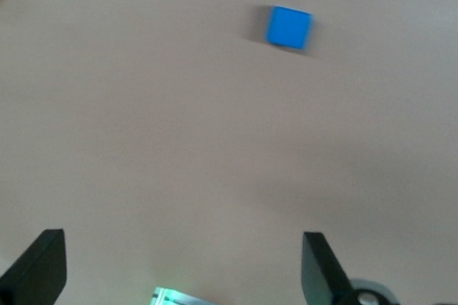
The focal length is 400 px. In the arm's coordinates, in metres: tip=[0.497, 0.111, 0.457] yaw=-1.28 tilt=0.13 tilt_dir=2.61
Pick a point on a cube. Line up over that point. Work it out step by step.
Cube: pixel (289, 25)
Where the gripper would land: (232, 74)
Gap right in the image ≈ 0.079 m
Gap up in the image ≈ 0.073 m
Image right, in the arm's axes = (cos(yaw), sin(yaw)) = (cos(-1.28), sin(-1.28)) = (0.287, -0.958)
Image up, in the arm's axes = (-sin(yaw), cos(yaw)) = (0.958, 0.287)
Move = gap right × image right + gap up × image up = 0.079 × (0.287, -0.958) + 0.073 × (0.958, 0.287) = (0.093, -0.055) m
Target = tip + move = (0.497, 0.111) + (0.093, -0.055) = (0.590, 0.056) m
Distance to move = √(0.093² + (-0.055)²) = 0.108 m
Already lined up (within 0.02 m)? 0.108 ≥ 0.02, so no
